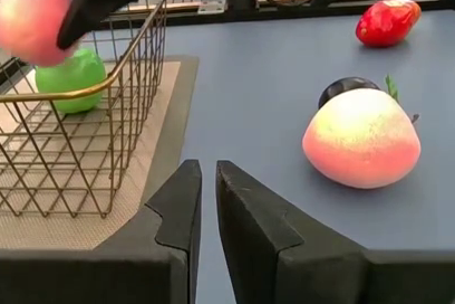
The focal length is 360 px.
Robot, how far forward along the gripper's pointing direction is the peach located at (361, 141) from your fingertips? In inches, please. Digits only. 5.7
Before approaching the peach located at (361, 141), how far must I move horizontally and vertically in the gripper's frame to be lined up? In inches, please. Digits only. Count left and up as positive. -4.9, -1.9
